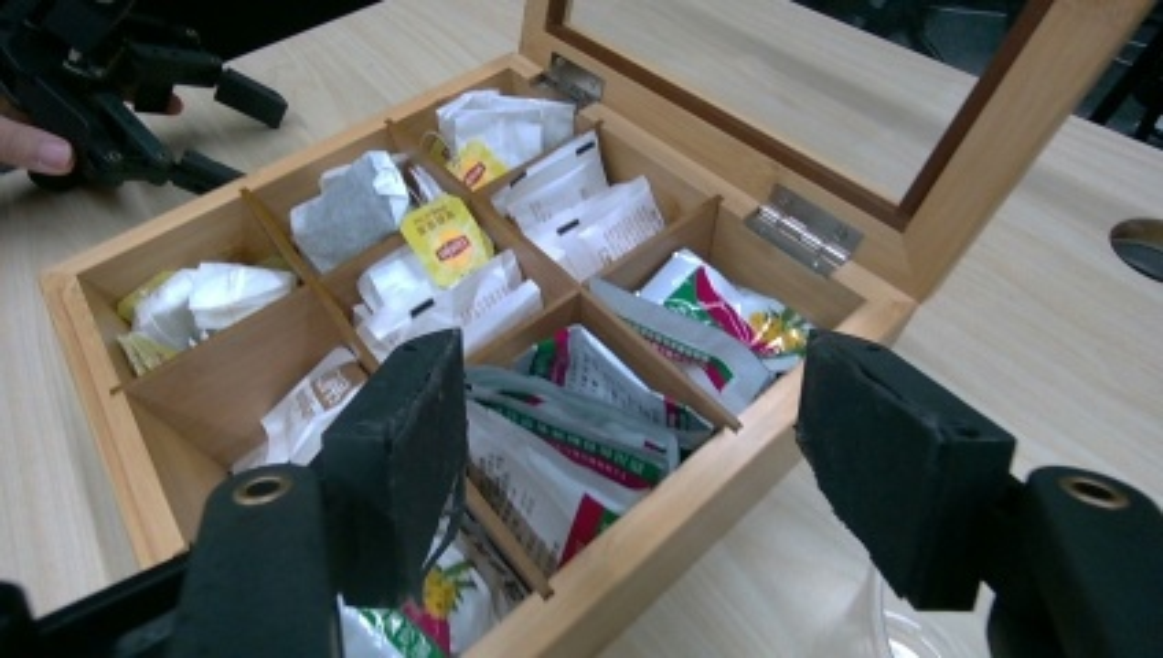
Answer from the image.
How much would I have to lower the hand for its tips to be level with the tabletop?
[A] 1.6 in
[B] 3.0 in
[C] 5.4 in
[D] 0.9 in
[C]
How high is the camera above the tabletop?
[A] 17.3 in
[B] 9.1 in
[B]
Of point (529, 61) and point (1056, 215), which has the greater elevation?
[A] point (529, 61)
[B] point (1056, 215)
[A]
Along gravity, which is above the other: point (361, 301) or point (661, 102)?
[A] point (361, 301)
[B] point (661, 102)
[B]
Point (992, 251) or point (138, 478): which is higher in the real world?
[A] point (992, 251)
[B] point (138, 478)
[B]
